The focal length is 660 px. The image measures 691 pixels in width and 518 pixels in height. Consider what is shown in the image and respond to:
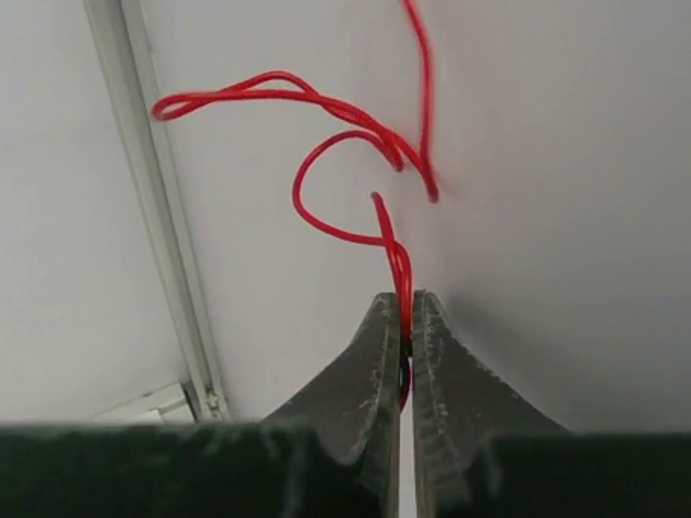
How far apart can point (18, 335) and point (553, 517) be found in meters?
0.648

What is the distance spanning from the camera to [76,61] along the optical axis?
0.462m

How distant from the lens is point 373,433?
7.5cm

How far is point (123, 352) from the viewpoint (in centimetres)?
67.6

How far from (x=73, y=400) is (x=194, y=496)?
0.718 meters

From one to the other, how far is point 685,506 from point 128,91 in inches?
19.25

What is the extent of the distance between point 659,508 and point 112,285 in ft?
2.057

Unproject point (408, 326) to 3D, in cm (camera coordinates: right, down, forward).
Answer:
(1.2, 1.3, 12.9)

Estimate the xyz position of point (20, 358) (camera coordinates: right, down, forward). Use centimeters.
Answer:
(-29.2, 8.8, 62.0)

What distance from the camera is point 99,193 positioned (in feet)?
1.777

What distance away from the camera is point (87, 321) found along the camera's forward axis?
0.629m

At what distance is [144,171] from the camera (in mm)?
522

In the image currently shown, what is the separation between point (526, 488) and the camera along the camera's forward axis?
0.030 metres

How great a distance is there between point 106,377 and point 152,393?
6.1cm

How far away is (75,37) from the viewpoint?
45.0 cm

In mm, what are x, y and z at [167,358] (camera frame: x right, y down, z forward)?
(-187, 103, 712)

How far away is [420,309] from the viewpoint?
0.130 metres
